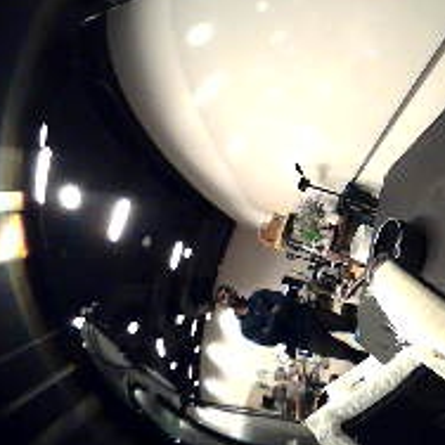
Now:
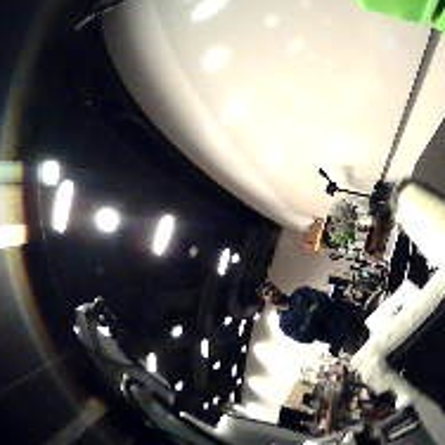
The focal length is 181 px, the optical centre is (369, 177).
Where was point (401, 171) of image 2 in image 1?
[378, 171]
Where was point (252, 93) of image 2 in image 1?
[241, 78]
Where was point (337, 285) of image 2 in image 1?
[290, 285]
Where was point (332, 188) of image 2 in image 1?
[304, 184]
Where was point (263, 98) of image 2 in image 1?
[253, 85]
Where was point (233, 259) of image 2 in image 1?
[185, 253]
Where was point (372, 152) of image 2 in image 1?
[352, 150]
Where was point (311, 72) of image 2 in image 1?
[311, 68]
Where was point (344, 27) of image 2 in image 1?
[356, 35]
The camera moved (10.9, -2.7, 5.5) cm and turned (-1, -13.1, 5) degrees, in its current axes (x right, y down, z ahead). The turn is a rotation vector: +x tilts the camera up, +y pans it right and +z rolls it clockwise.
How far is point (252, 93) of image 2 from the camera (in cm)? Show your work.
In image 1: (241, 78)
Lens distortion: too large to triangulate
Depth: about 82.3 cm
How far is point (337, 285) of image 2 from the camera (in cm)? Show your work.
In image 1: (290, 285)
Lens distortion: too large to triangulate
Depth: about 506.5 cm
